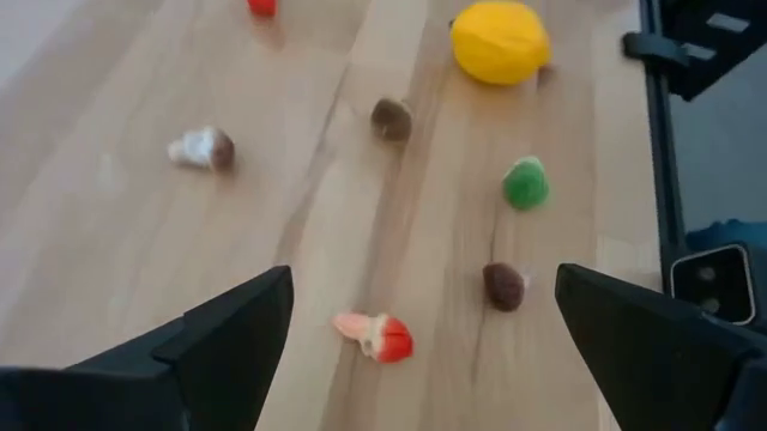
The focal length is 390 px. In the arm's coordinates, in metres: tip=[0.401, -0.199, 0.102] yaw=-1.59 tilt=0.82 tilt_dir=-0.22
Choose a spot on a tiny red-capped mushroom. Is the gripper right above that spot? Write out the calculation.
Tiny red-capped mushroom: pixel (381, 334)
Spot straight below the gripper: (371, 337)
Offset right in the image ~ 0.005 m
Offset up in the image ~ 0.001 m
Image right, in the arm's axes = (cos(yaw), sin(yaw)) = (cos(-1.59), sin(-1.59)) = (-0.019, -1.000)
Image up, in the arm's axes = (-sin(yaw), cos(yaw)) = (1.000, -0.019)
Move = offset right * image right + offset up * image up = 0.005 * (-0.019, -1.000) + 0.001 * (1.000, -0.019) = (0.001, -0.005) m
New position = tip + move = (0.401, -0.199) + (0.001, -0.005) = (0.402, -0.204) m
Distance to move = sqrt(0.001**2 + (-0.005)**2) = 0.005 m
Lined up (within 0.02 m)? 0.005 < 0.02, so yes
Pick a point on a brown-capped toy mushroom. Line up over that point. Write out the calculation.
Brown-capped toy mushroom: pixel (204, 150)
Spot straight below the gripper: (371, 337)
Offset right in the image ~ -0.095 m
Offset up in the image ~ 0.097 m
Image right, in the arm's axes = (cos(yaw), sin(yaw)) = (cos(-1.59), sin(-1.59)) = (-0.019, -1.000)
Image up, in the arm's axes = (-sin(yaw), cos(yaw)) = (1.000, -0.019)
Move = offset right * image right + offset up * image up = -0.095 * (-0.019, -1.000) + 0.097 * (1.000, -0.019) = (0.099, 0.093) m
New position = tip + move = (0.401, -0.199) + (0.099, 0.093) = (0.500, -0.106) m
Distance to move = sqrt(0.099**2 + 0.093**2) = 0.136 m
Lined up before the move (within 0.02 m)? 0.136 >= 0.02, so no
